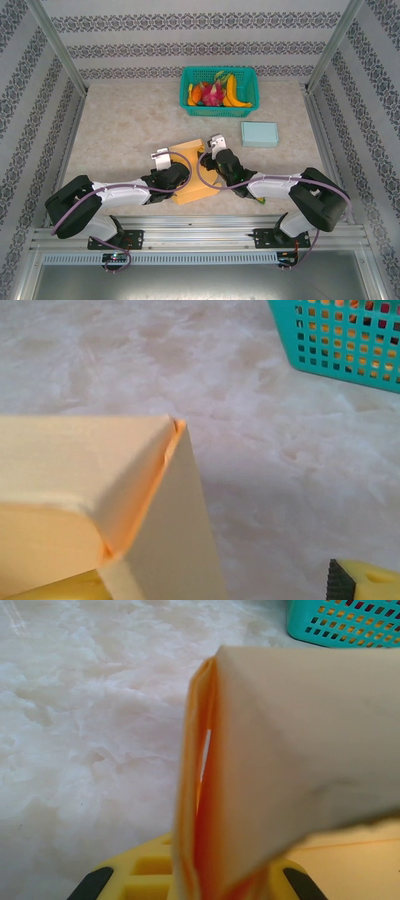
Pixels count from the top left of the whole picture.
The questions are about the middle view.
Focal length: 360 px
Prompt: How should the jaws travel relative to themselves to get to the box at (44, 483) in cm? No need to be exact. Positive means left and down and forward.
Response: +3, -4, -2

